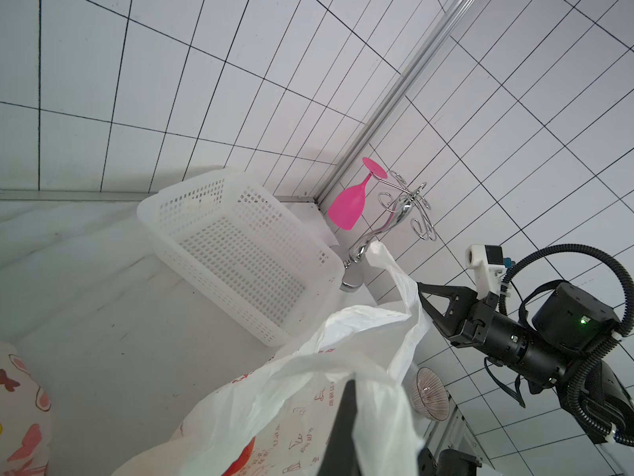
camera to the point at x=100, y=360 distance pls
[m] about 0.399 meters
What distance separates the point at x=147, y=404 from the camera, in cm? about 39.5 centimeters
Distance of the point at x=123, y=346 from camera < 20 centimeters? no
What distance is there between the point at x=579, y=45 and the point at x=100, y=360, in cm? about 96.7 centimeters
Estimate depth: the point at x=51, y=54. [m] about 0.392 meters
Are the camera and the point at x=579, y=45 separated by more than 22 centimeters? yes
